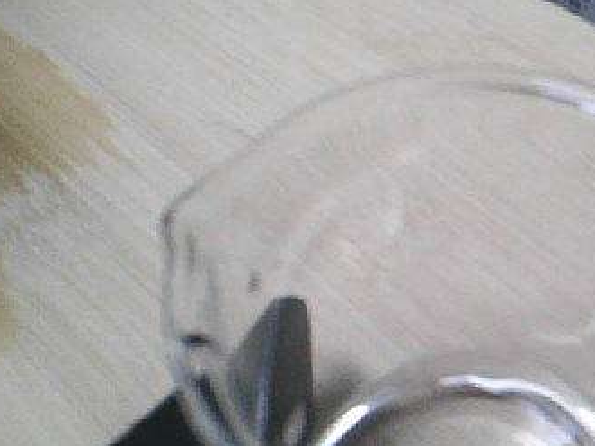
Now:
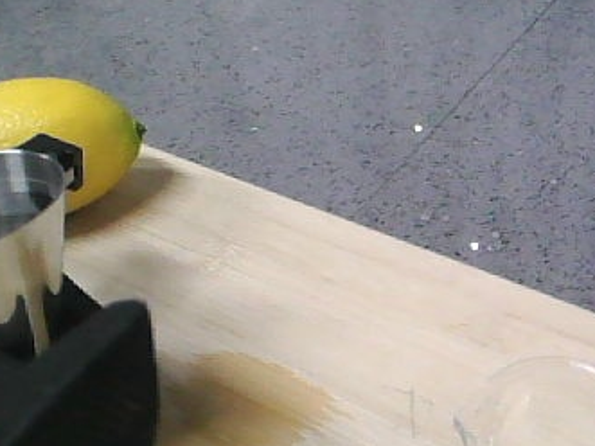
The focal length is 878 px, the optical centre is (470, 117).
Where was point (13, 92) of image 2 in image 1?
out of view
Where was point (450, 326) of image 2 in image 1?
[380, 40]
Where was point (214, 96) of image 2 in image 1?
out of view
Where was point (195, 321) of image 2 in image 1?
out of view
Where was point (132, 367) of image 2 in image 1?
on the gripper
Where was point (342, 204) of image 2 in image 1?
out of view
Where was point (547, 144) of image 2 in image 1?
out of view
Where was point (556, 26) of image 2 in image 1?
out of view
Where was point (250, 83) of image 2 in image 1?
out of view
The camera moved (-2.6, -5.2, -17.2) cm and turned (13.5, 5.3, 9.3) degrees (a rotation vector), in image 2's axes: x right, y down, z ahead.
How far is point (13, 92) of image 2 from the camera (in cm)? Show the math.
Same point in image 1: out of view, so can't triangulate
Depth: about 38.9 cm
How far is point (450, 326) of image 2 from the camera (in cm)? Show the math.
Same point in image 1: (380, 40)
Lens distortion: small
Corrected for the turn = (380, 40) rotated by (-13.5, -5.3, -9.3) degrees = (301, 270)
Disparity in x = 301 - 450 = -149 px
Pixels from centre = 301 - 470 = -169 px
Depth = (focal length * move right - pixels from centre * move ahead) / disparity = (878 * (-2.6) - (-169) * (-17.2)) / (-149) = (-2282.8 - 2906.8) / (-149) = -5189.6 / (-149) = 34.8 cm
